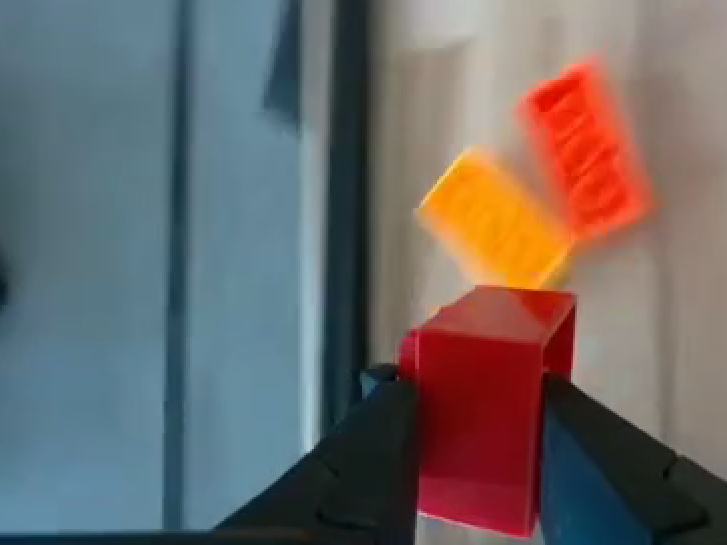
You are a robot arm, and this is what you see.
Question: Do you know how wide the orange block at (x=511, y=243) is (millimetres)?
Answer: Probably around 39 mm.

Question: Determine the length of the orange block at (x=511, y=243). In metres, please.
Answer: Maybe 0.065 m.

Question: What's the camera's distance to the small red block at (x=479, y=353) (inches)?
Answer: Looks like 3.7 in.

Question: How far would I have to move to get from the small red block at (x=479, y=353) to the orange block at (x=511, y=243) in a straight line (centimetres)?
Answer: 17.6 cm or so.

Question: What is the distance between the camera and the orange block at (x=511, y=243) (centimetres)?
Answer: Close to 26.6 cm.

